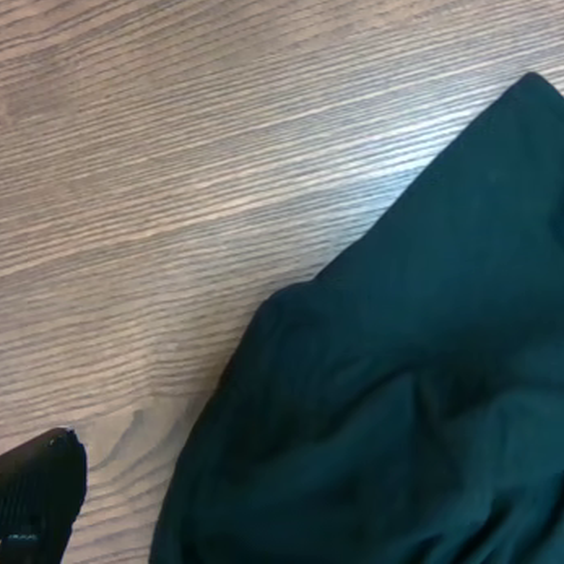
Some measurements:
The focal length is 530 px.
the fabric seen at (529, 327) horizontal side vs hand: right
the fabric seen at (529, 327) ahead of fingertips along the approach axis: 16 centimetres
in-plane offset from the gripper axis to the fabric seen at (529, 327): right: 10 centimetres, down: 7 centimetres
